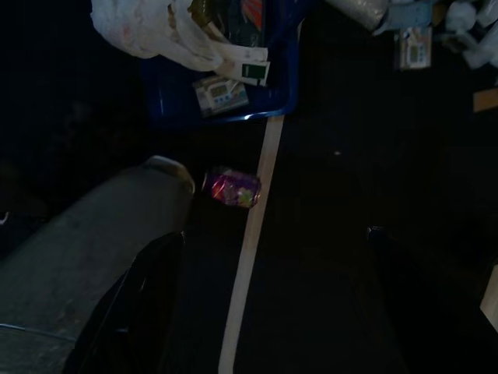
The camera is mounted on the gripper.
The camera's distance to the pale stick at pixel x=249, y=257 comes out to 63.9 cm.
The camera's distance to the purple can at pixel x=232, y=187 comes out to 56.2 cm.
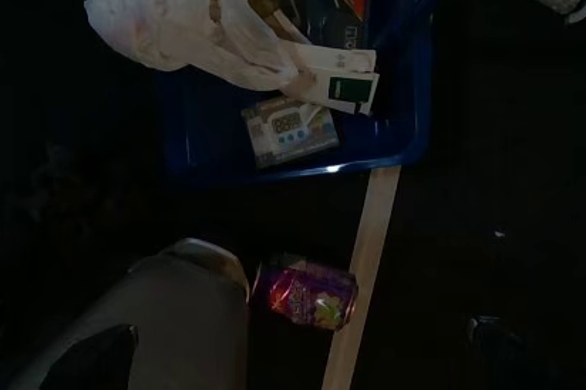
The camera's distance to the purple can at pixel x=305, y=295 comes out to 57.9 cm.
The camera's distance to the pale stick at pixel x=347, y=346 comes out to 63.5 cm.
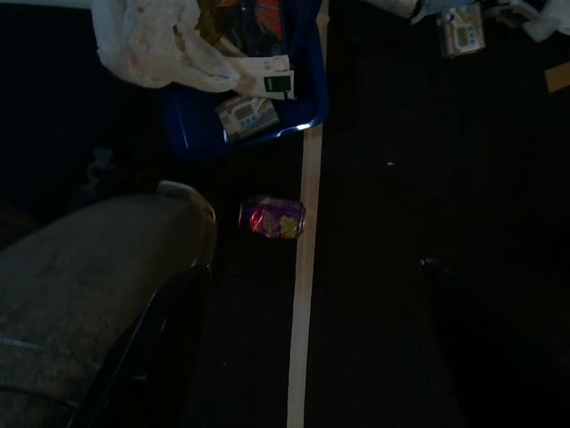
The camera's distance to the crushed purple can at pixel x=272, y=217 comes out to 56.7 cm.
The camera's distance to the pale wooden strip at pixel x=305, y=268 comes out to 62.7 cm.
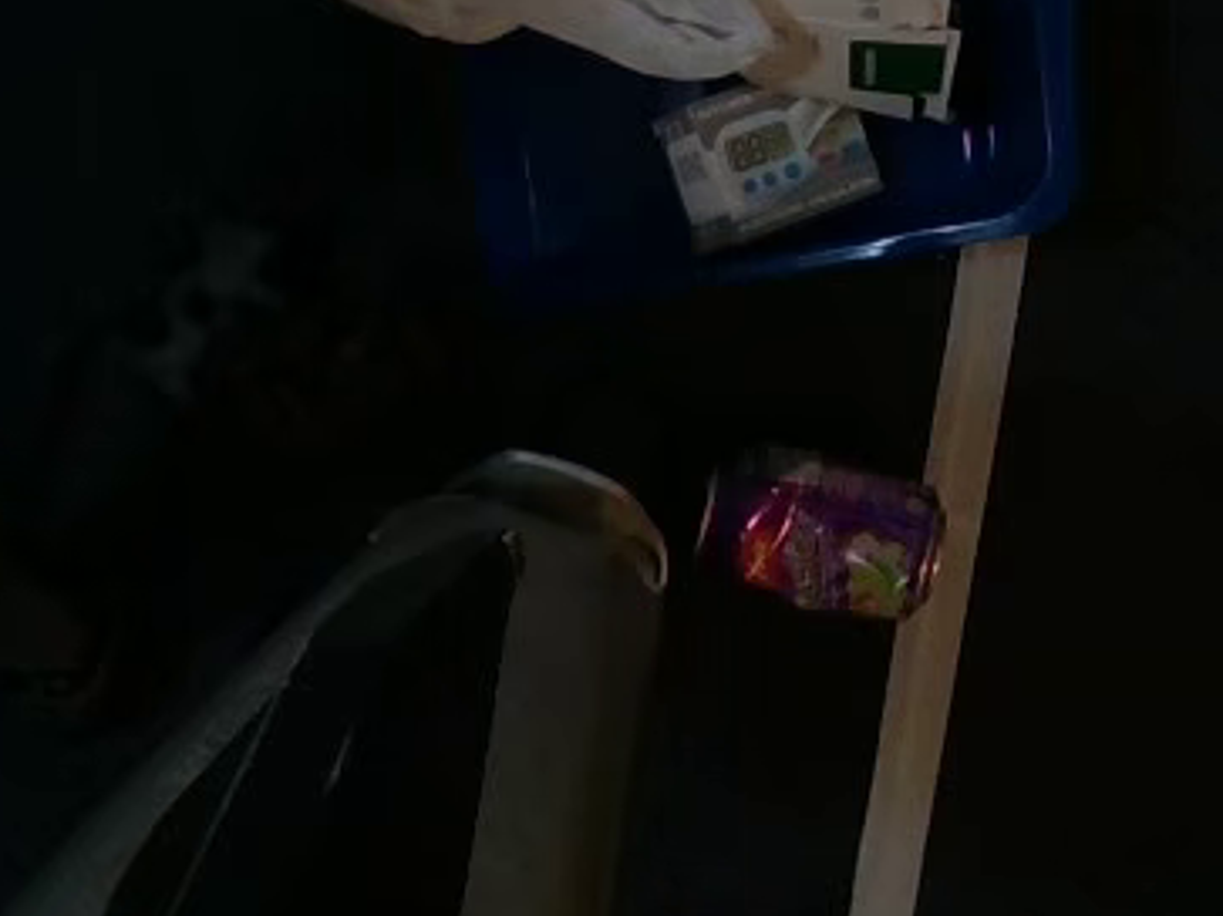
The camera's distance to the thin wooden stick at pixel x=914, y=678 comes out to 63.8 cm.
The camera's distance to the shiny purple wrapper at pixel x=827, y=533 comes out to 58.4 cm.
